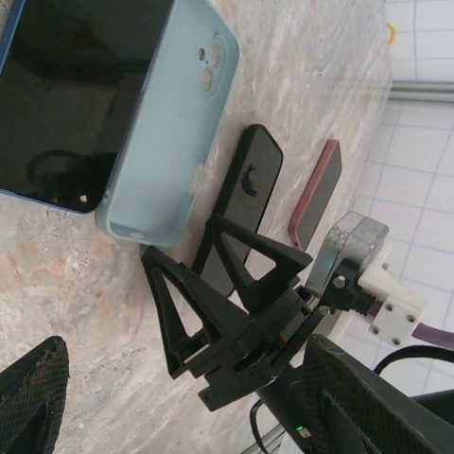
If this were one lens of a stereo pair, which would show the larger disparity between left and right images: the pink-edged phone at (316, 194) or the black phone at (248, 184)? the black phone
Relative to the gripper in the camera image, which side does the black phone at (248, 184) leave unoccupied, right or left? left
Flicking between left and right images of a stereo camera here, which would appear to jump more: the pink-edged phone at (316, 194) or the black phone at (248, 184)? the black phone
Turning the image 90 degrees counterclockwise, in which half would the pink-edged phone at (316, 194) land, bottom or top? top
If someone accidentally deleted half the image and the pink-edged phone at (316, 194) vanished, which half went, left or right? right
